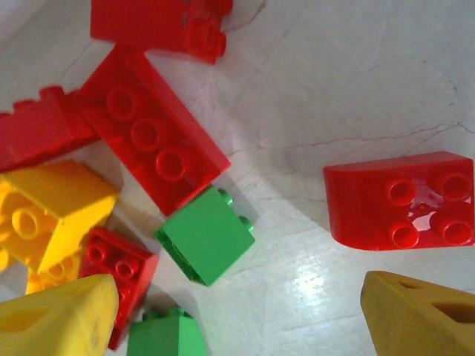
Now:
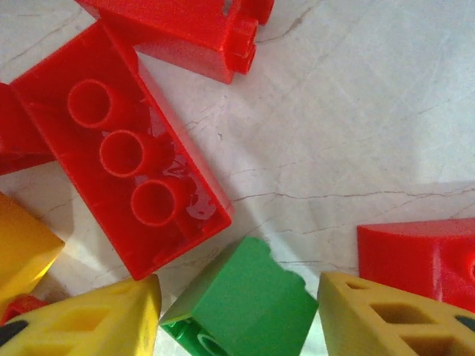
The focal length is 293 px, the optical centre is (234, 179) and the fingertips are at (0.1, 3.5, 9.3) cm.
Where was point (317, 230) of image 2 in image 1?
[292, 172]
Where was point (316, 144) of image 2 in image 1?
[285, 106]
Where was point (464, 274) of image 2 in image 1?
[389, 198]
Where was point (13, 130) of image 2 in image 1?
[76, 124]
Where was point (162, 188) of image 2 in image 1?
[173, 155]
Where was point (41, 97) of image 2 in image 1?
[90, 103]
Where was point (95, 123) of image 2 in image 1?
[125, 116]
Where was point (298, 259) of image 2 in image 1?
[280, 195]
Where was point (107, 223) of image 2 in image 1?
[142, 181]
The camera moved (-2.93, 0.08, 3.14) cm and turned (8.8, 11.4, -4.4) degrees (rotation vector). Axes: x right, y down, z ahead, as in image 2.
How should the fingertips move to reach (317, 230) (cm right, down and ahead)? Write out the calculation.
Match in image 1: (292, 172)
Lens distortion: small
Without the rotation = (292, 172) rotated by (-8.8, -11.4, 4.4) degrees = (232, 219)
Parallax in x = 232 - 317 = -85 px
Pixels from centre = 232 - 234 = -2 px
Depth = (focal length · move right - pixels from centre · move ahead) / parallax = (293 · (-2.93) - (-2) · 3.14) / (-85) = (-858.49 - (-6.28)) / (-85) = -852.21 / (-85) = 10.0 cm
Right of the camera = (x - centre x) · depth / focal length = (317 - 234) · 10.0 / 293 = 2.8 cm
Down from the camera = (y - centre y) · depth / focal length = (230 - 179) · 10.0 / 293 = 1.7 cm
From the fingertips = (right, down, depth) - fingertips = (2.8, 1.7, 10.0) - (0.1, 3.5, 9.3) = (2.7, -1.8, 0.7) cm
Is that point where the fingertips would close? maybe
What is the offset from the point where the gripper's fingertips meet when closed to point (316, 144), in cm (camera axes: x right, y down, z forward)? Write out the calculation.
Match in image 1: (285, 106)
Lens distortion: small
Without the rotation = (285, 106) rotated by (-8.8, -11.4, 4.4) degrees = (229, 155)
Parallax in x = 229 - 316 = -87 px
Pixels from centre = 229 - 234 = -5 px
Depth = (focal length · move right - pixels from centre · move ahead) / parallax = (293 · (-2.93) - (-5) · 3.14) / (-87) = (-858.49 - (-15.7)) / (-87) = -842.79 / (-87) = 9.7 cm
Right of the camera = (x - centre x) · depth / focal length = (316 - 234) · 9.7 / 293 = 2.7 cm
Down from the camera = (y - centre y) · depth / focal length = (144 - 179) · 9.7 / 293 = -1.2 cm
From the fingertips = (right, down, depth) - fingertips = (2.7, -1.2, 9.7) - (0.1, 3.5, 9.3) = (2.6, -4.7, 0.4) cm
Is that point where the fingertips would close? no
